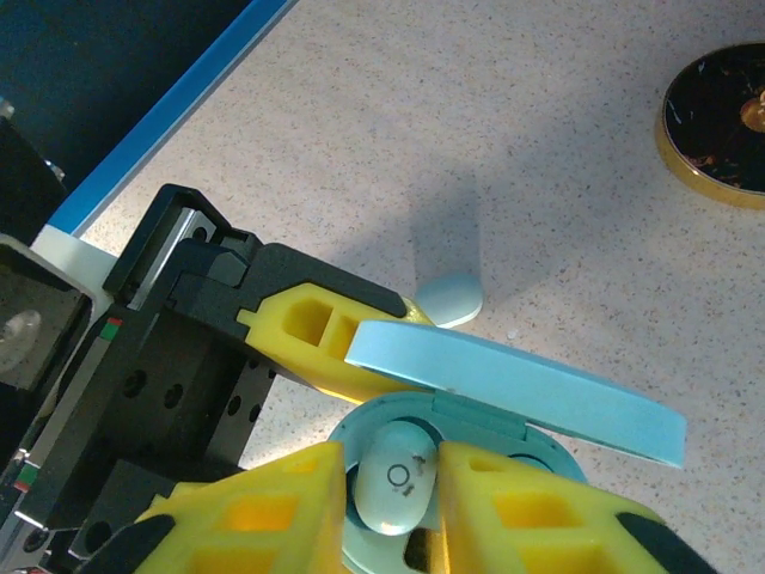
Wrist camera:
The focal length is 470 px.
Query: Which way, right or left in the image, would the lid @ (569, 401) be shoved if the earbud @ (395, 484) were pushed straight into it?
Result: right
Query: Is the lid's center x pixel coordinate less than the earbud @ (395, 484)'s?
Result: no
